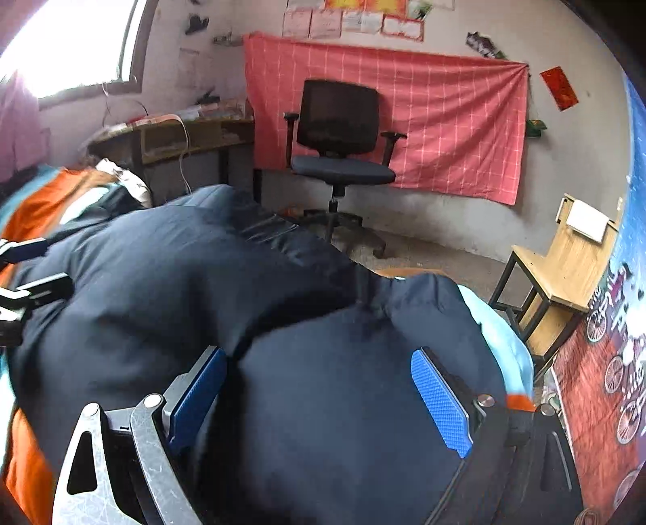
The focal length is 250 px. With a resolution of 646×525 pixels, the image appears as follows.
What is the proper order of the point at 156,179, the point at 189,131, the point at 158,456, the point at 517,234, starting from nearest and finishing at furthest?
the point at 158,456 → the point at 189,131 → the point at 156,179 → the point at 517,234

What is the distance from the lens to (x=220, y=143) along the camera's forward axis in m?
1.053

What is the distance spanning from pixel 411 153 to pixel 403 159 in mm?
69

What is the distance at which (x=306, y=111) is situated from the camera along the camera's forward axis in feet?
3.716

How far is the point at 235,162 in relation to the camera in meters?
1.629

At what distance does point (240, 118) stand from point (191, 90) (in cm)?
44.0

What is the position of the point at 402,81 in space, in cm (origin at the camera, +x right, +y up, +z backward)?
(49.9, 122.3, -107.7)

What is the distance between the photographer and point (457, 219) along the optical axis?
4.963 ft

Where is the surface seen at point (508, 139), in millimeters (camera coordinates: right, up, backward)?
(1261, 962, -1092)

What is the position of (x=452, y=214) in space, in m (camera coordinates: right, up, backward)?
(0.919, 0.475, -1.508)

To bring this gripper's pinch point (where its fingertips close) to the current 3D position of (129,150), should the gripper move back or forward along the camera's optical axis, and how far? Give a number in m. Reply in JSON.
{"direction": "forward", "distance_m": 0.437}

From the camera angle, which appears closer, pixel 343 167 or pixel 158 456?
pixel 158 456

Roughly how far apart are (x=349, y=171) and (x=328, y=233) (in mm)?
401

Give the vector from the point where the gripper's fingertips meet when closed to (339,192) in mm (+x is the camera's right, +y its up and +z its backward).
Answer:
(99, 503, -1091)

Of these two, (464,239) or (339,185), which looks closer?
(339,185)

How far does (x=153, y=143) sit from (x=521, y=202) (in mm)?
2169

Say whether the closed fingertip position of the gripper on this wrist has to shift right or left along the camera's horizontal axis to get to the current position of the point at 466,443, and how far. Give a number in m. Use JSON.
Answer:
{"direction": "right", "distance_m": 0.044}

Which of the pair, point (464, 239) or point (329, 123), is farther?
point (464, 239)

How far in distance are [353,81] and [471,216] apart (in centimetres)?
120.1

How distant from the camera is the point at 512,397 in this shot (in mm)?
191

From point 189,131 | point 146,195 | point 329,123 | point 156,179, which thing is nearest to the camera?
point 146,195

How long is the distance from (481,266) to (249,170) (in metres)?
1.795

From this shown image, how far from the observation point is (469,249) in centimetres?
160.1

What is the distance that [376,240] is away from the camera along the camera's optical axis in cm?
139.7

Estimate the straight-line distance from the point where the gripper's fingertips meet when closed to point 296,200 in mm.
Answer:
1711

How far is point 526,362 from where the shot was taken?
243mm

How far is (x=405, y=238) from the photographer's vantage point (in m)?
1.669
